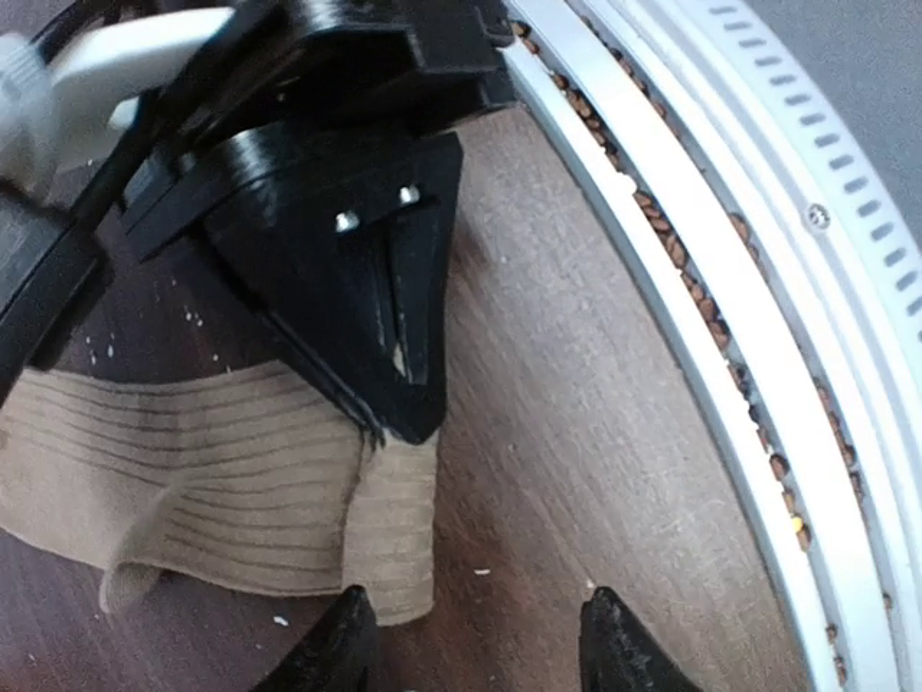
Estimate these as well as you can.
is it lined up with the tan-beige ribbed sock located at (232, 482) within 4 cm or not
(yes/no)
no
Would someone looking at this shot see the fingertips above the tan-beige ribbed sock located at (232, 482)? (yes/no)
No.
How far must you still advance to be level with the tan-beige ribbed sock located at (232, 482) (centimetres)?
Roughly 5.0 cm ahead of the tips.
